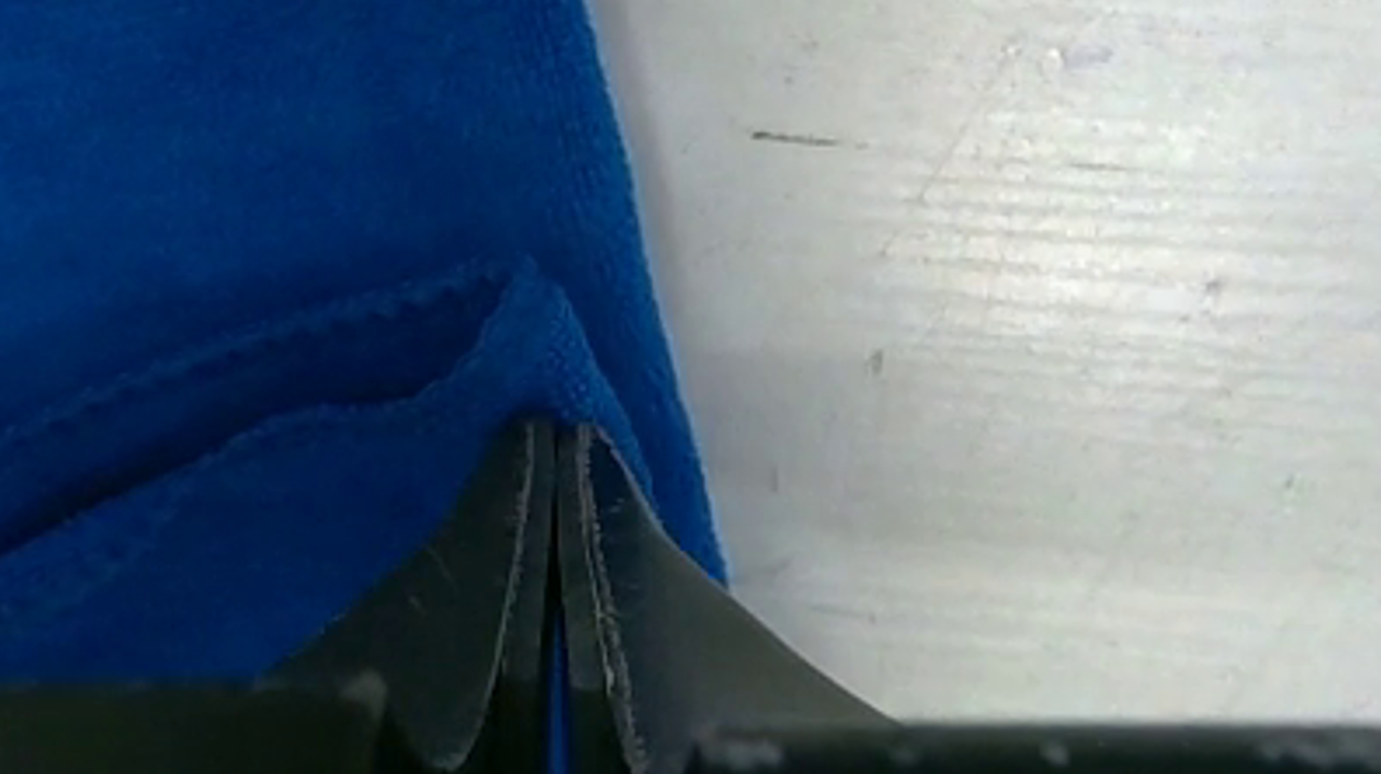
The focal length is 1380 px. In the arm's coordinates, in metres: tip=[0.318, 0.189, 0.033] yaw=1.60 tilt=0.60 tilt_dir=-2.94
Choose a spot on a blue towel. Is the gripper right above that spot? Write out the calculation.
Blue towel: pixel (8, 47)
Going straight down, the gripper lands at: (568, 417)
Offset right in the image ≈ -0.068 m
Offset up in the image ≈ 0.042 m
Image right, in the arm's axes = (cos(yaw), sin(yaw)) = (cos(1.60), sin(1.60)) = (-0.029, 1.000)
Image up, in the arm's axes = (-sin(yaw), cos(yaw)) = (-1.000, -0.029)
Move = offset right * image right + offset up * image up = -0.068 * (-0.029, 1.000) + 0.042 * (-1.000, -0.029) = (-0.040, -0.069) m
Goal = tip + move = (0.318, 0.189) + (-0.040, -0.069) = (0.278, 0.120) m
Length of the move = sqrt((-0.040)^2 + (-0.069)^2) = 0.080 m
Lined up (within 0.02 m)? 0.080 >= 0.02, so no
